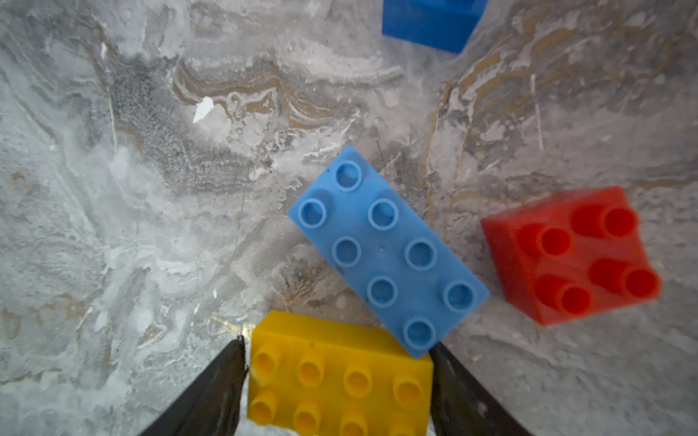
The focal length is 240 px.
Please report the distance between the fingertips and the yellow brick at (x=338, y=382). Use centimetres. About 1.4 centimetres straight-line.
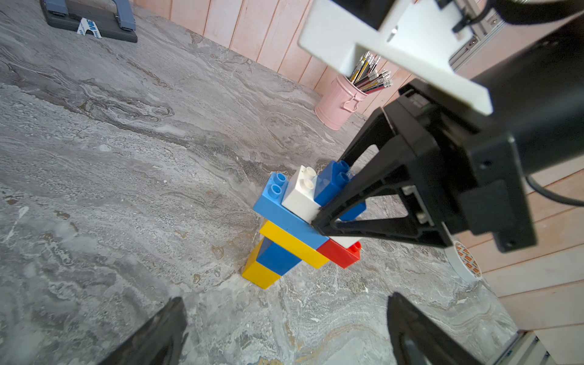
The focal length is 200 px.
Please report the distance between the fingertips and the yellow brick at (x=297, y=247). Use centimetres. About 6.9 centimetres straight-line.
